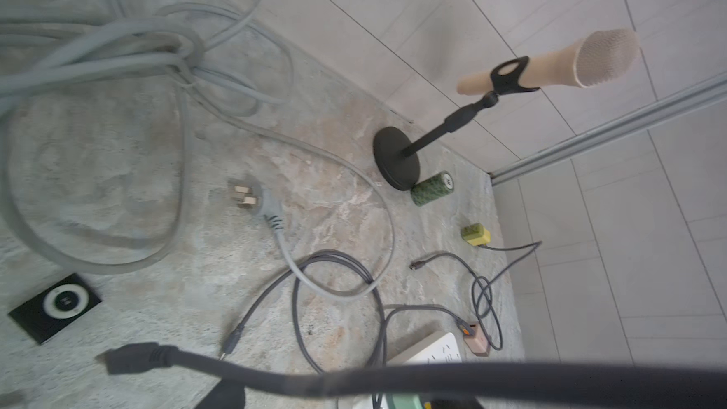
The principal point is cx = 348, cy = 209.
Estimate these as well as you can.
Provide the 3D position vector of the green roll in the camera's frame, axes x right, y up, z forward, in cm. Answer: [16.7, 5.9, 47.1]
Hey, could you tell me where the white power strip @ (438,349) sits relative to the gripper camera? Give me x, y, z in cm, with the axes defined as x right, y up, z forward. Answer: [14.6, -16.9, 40.0]
